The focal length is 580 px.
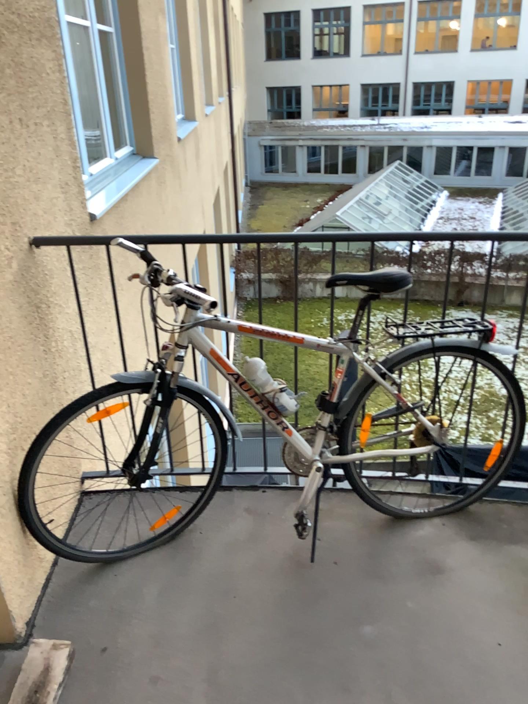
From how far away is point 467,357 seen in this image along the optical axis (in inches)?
79.6

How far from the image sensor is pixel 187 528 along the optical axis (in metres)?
2.10

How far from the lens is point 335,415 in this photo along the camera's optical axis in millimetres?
1992

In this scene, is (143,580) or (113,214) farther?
(113,214)

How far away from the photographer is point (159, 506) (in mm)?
2219

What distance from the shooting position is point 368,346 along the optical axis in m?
1.93

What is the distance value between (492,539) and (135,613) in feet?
4.03

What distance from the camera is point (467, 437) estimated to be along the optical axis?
2.28 meters

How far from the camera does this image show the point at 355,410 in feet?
6.56

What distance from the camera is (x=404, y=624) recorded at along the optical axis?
1.72 m

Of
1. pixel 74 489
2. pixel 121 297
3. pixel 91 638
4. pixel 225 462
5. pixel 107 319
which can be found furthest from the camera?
pixel 121 297

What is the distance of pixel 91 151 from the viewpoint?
3.40 m

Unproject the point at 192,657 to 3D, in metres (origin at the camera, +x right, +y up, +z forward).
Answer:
(-0.20, -0.89, 1.65)

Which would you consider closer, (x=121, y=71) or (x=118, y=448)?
(x=118, y=448)

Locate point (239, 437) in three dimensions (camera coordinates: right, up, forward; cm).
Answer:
(-10, -39, 241)

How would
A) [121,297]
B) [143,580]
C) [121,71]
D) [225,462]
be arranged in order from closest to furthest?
[143,580], [225,462], [121,297], [121,71]

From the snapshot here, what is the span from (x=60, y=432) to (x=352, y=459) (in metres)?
1.05

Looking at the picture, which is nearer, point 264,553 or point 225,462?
point 264,553

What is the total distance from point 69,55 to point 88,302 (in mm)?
1395

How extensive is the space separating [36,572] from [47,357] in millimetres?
710

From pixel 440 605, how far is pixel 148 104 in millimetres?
3741

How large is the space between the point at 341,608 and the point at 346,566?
0.17 m

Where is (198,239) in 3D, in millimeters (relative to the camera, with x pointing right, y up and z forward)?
(-208, 337, 1862)
